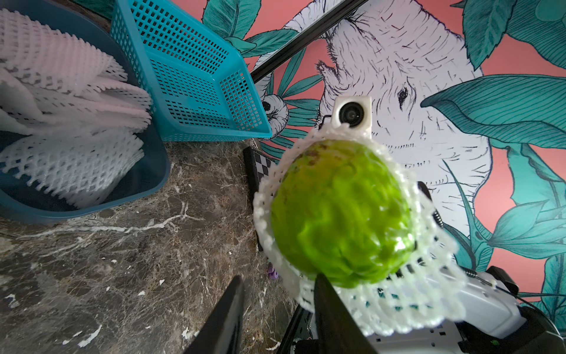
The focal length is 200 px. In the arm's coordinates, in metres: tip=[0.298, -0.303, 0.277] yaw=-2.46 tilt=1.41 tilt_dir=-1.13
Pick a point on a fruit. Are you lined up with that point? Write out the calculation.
Fruit: pixel (342, 225)
Going straight down, the gripper lands at: (278, 284)
Gap right in the image ≈ -0.012 m (as if seen from straight overhead; perspective puts the point's pixel right of the landing spot)
Gap up in the image ≈ 0.010 m
Image right, in the arm's axes = (cos(yaw), sin(yaw)) = (cos(-2.46), sin(-2.46)) = (-0.777, -0.630)
Image up, in the arm's axes = (-sin(yaw), cos(yaw)) = (0.630, -0.777)
Move = gap right · image right + gap up · image up = -0.012 · (-0.777, -0.630) + 0.010 · (0.630, -0.777) = (0.016, 0.000) m
New position = tip + move = (0.298, -0.303) + (0.016, 0.000) = (0.314, -0.303) m
Distance to move = √(0.016² + 0.000²) = 0.016 m
Lined up (within 0.02 m)? 0.016 < 0.02, so yes
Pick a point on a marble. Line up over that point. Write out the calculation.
Marble: pixel (115, 280)
Going straight down, the gripper lands at: (278, 284)
Gap right in the image ≈ 0.019 m (as if seen from straight overhead; perspective puts the point's pixel left of the landing spot)
Gap up in the image ≈ 0.058 m
Image right, in the arm's axes = (cos(yaw), sin(yaw)) = (cos(-2.46), sin(-2.46)) = (-0.777, -0.630)
Image up, in the arm's axes = (-sin(yaw), cos(yaw)) = (0.630, -0.777)
Move = gap right · image right + gap up · image up = 0.019 · (-0.777, -0.630) + 0.058 · (0.630, -0.777) = (0.022, -0.057) m
New position = tip + move = (0.298, -0.303) + (0.022, -0.057) = (0.320, -0.360) m
Distance to move = √(0.022² + (-0.057)²) = 0.061 m
Lined up before the move (within 0.02 m)? 0.061 ≥ 0.02, so no
